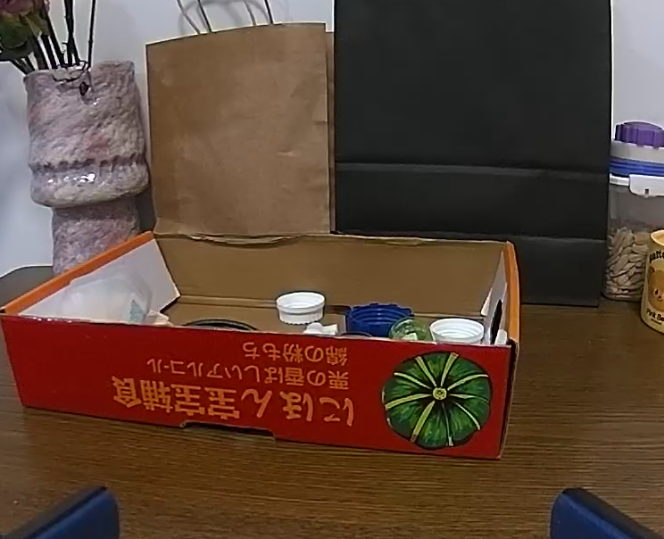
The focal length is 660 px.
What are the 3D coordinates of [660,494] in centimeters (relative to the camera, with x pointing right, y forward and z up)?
(17.6, 30.7, -11.6)

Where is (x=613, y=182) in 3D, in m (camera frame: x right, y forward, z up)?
(0.256, 0.565, 0.084)

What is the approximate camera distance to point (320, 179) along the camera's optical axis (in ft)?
2.153

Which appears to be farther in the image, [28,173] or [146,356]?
[28,173]

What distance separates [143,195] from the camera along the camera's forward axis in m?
0.740

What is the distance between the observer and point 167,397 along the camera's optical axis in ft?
1.265

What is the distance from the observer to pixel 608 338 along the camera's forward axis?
513 millimetres

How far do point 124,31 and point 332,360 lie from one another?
55.2 cm

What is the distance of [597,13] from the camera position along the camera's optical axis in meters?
0.524

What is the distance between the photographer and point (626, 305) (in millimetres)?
591

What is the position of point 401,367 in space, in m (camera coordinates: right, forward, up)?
(0.036, 0.343, -0.051)

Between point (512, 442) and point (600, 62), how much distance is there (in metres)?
0.356

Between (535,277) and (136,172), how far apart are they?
0.423 m

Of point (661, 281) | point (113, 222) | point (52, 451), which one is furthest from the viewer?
point (113, 222)

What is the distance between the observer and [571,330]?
0.533 m

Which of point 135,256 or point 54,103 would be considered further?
point 54,103

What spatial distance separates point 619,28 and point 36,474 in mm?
671

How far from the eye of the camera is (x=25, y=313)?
1.388 feet

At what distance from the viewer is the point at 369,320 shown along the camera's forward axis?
0.509 meters

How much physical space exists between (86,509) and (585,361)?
17.15 inches

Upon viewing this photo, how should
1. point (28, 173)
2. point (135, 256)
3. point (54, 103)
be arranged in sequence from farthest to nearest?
point (28, 173) → point (54, 103) → point (135, 256)

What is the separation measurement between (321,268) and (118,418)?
24.0cm

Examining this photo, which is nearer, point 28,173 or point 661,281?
point 661,281
